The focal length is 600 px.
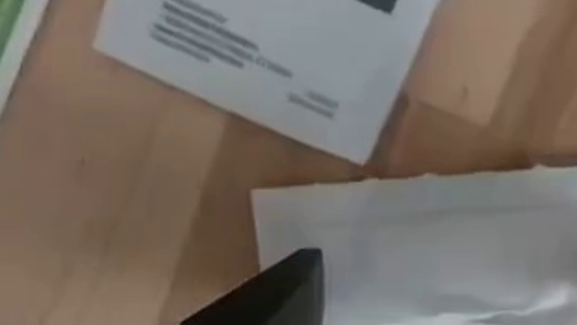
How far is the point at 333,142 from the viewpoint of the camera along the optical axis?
4.23 inches

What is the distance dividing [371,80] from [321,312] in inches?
1.62

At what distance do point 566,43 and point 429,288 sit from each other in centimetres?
5.2

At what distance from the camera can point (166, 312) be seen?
0.117 meters

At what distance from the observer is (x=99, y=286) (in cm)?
11.7

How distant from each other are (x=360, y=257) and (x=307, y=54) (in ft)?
0.124

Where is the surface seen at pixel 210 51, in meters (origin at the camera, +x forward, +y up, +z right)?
(0.109, 0.019, -0.013)

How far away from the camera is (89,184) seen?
4.55 inches

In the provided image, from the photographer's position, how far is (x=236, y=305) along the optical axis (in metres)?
0.084

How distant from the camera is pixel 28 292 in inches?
4.70

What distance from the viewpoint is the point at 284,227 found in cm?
11.2

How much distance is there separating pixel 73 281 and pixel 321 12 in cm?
6.6

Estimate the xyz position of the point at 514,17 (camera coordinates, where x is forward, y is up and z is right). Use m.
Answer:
(0.101, 0.026, 0.040)

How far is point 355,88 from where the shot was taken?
10.6 centimetres

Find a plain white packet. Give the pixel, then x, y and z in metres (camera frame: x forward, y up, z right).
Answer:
(485, 259), at (0.108, -0.018, 0.037)
